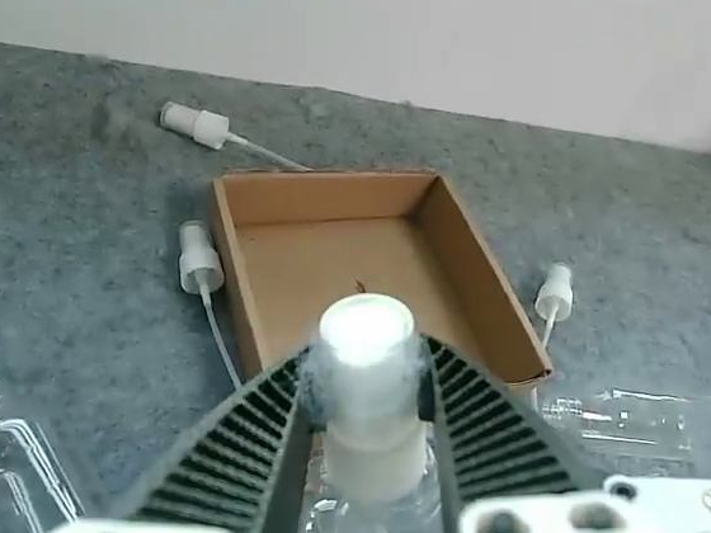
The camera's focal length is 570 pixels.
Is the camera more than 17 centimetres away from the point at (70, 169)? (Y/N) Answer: Y
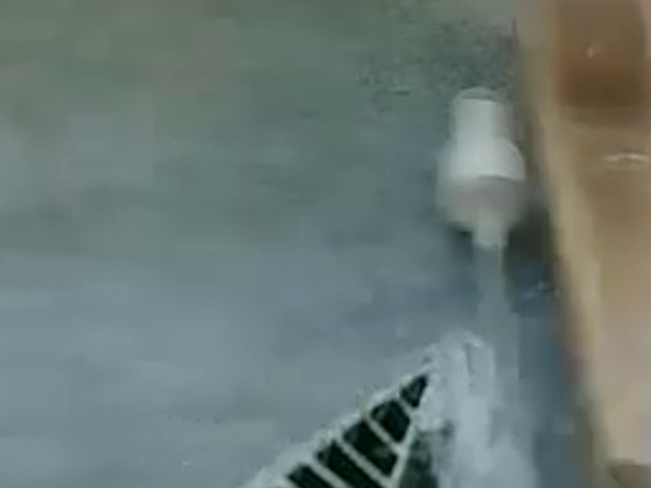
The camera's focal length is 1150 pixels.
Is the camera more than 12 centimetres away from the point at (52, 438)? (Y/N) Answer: Y
